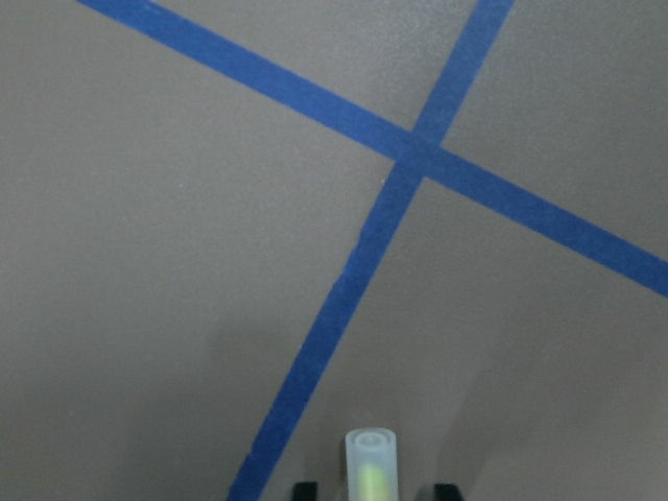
depth reading for the point at (175, 135) (metres) = 0.152
estimated 3D distance, the point at (428, 85) to the point at (538, 195) (metres) = 0.049
depth reading for the point at (600, 247) (metres) = 0.153
